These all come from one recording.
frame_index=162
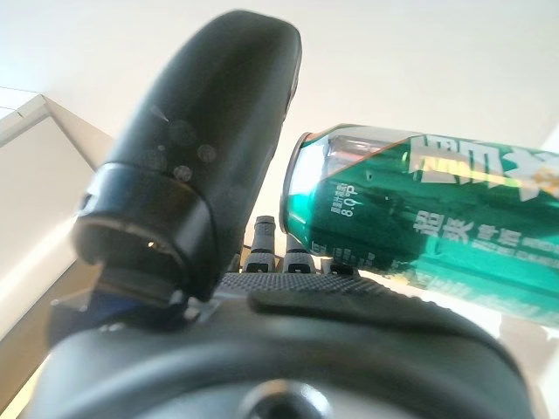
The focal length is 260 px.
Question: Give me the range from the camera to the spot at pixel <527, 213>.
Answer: 7.9 centimeters

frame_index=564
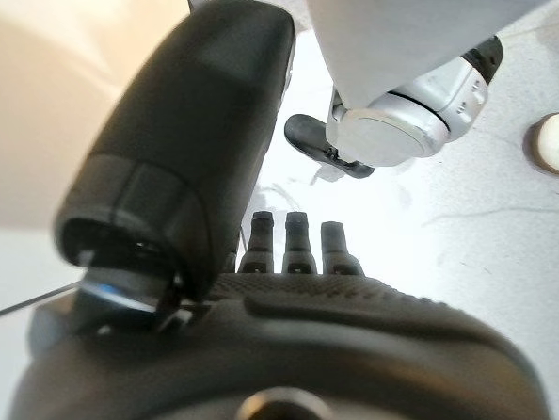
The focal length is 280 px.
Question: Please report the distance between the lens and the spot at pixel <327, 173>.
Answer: 69.1 centimeters

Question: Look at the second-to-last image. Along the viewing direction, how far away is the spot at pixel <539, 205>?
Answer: 7.9 centimeters

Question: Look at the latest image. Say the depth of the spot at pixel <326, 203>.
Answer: 69.8 centimeters

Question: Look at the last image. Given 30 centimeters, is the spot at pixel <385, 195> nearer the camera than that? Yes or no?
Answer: no

